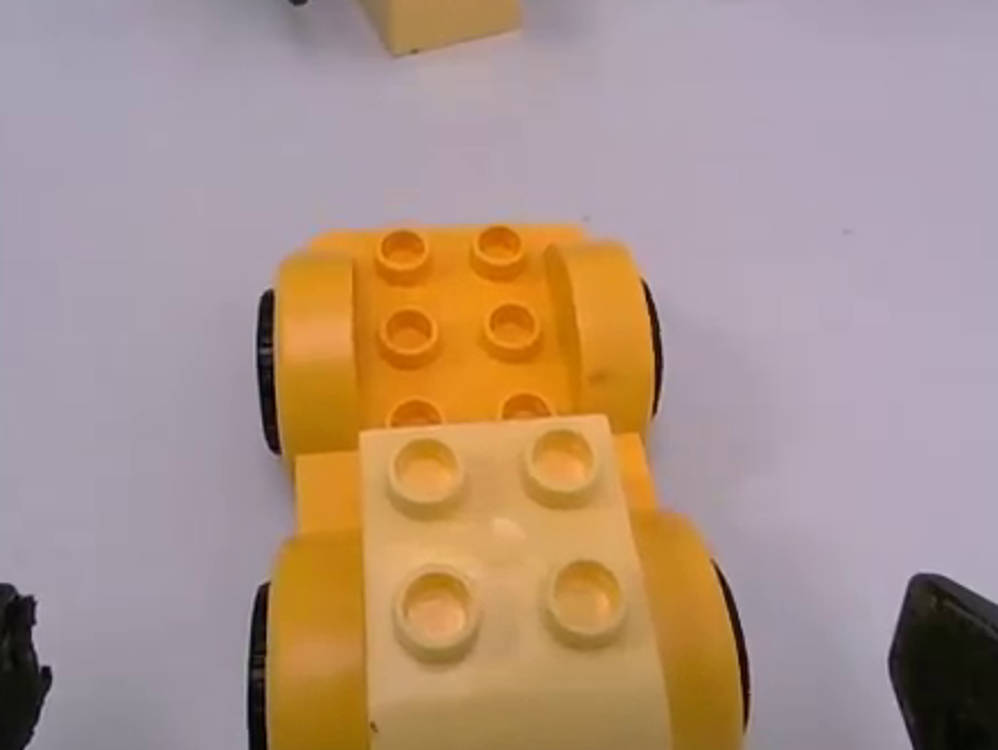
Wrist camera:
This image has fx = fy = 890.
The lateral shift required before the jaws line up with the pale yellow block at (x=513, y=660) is 0.5 cm right.
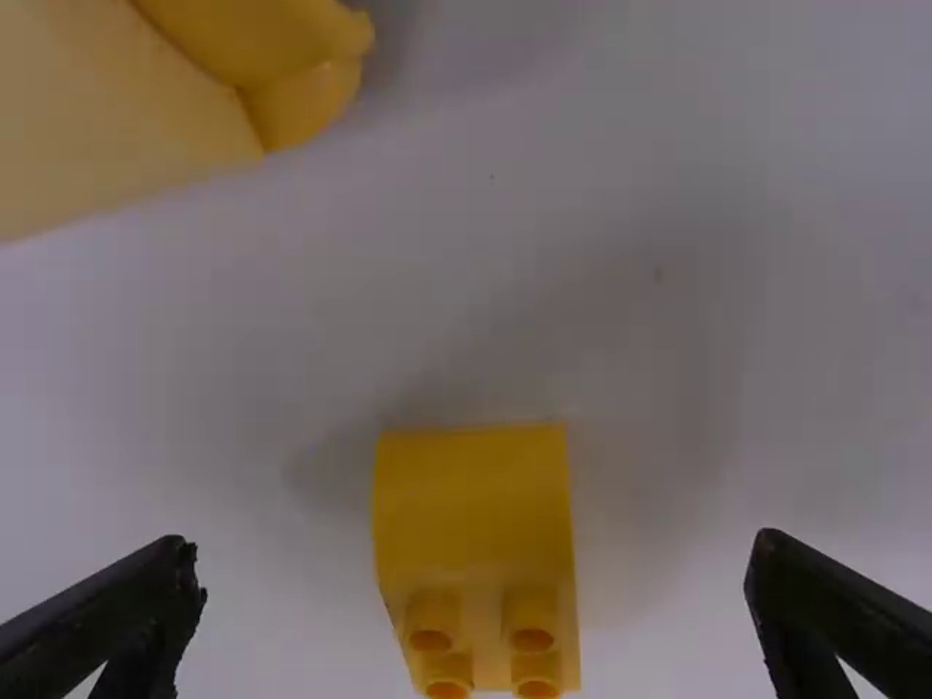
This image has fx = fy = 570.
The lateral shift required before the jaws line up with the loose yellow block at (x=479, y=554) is 0.1 cm right.
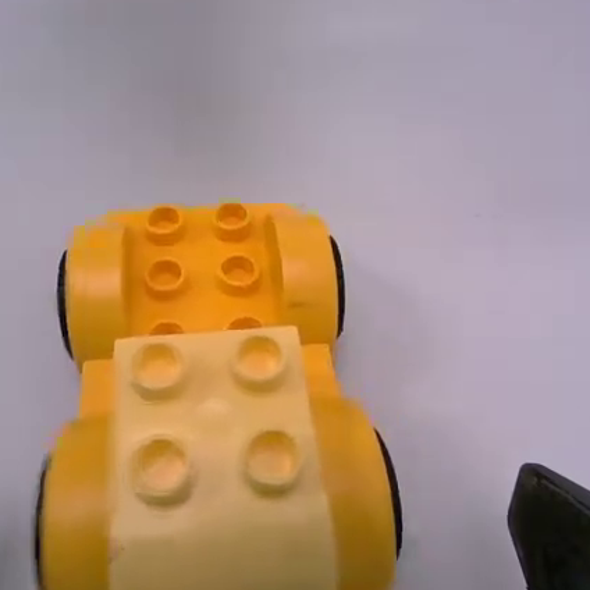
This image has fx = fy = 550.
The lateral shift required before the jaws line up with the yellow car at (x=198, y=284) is 1.1 cm left.
